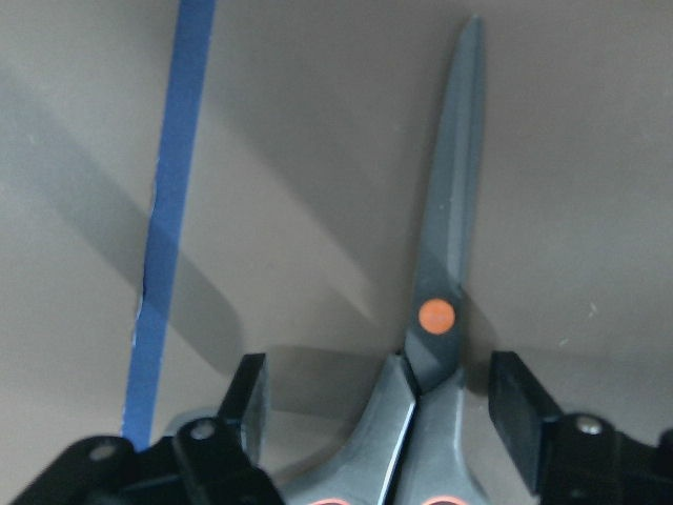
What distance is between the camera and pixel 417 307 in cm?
14.1

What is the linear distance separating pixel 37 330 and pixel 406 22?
0.145m

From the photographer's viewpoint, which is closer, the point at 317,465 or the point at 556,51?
the point at 556,51

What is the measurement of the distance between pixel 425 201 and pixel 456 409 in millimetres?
61

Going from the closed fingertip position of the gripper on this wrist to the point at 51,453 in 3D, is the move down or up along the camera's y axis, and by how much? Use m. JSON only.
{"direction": "down", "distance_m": 0.029}

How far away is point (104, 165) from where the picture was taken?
0.145 metres

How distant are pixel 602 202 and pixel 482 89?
0.047 meters

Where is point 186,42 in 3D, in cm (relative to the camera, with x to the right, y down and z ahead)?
(-4.4, -5.8, 13.7)

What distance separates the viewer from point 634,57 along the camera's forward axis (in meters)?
0.132

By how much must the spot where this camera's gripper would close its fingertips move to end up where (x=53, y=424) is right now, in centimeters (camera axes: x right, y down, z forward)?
(-10.7, 1.8, 0.1)

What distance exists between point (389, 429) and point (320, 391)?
0.024 meters

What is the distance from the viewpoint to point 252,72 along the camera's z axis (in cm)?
13.8

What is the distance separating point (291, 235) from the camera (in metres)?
0.145

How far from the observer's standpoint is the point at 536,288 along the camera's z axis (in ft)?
0.474

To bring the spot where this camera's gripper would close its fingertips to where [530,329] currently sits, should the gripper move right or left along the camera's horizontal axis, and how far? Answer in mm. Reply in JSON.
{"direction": "right", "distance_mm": 44}

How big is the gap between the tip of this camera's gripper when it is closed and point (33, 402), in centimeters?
11.3

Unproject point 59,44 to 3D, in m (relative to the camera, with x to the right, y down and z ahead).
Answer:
(-0.081, -0.059, 0.139)

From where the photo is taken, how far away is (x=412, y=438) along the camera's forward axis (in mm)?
145

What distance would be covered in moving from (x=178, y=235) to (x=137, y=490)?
7.4 cm

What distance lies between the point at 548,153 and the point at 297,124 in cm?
7.1

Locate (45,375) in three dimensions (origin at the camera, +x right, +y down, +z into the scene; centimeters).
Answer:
(-9.6, 4.0, 15.7)

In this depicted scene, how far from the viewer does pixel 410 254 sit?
14.4 cm

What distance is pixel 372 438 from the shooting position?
145 millimetres
